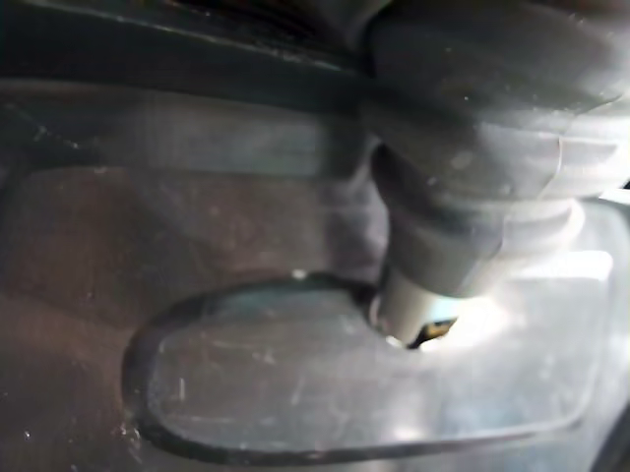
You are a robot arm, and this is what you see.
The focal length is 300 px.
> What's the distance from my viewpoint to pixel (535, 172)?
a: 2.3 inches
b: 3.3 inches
a
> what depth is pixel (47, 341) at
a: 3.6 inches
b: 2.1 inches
a
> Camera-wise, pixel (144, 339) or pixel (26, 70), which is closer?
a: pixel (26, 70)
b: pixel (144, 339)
a
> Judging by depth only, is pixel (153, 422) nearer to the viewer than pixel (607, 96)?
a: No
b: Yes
a
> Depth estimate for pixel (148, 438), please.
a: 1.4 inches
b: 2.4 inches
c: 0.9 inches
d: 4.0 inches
d
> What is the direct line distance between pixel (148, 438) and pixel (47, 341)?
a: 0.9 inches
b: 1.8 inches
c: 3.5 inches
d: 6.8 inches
b
